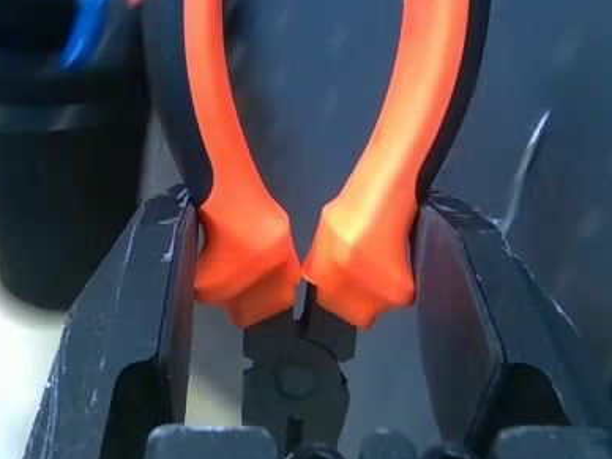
Who is nearer to the camera, point [115, 333] or the orange-handled pliers at [365, 234]?
Point [115, 333].
From this vantage point, how far off is point [278, 153]? Give it in centimetres.
28.3 cm.
Estimate the distance from the camera to point [248, 41]. Give it in centimetres.
25.5 cm.
How far does the camera sit from point [172, 207]? Give it in centimetres.
12.5 cm.
delta depth point [284, 177] vs point [30, 186]? Give it in centimetres.
6.5 cm.
For this image, determine the depth of point [513, 444]. Give it in centimetres.
7.6 cm.
Measure the orange-handled pliers at [365, 234] to point [115, 333], straight line. Give it in centimetres.
5.6 cm.
How far is point [248, 41] away from point [513, 444]? Give it in centimetres.
21.2 cm.
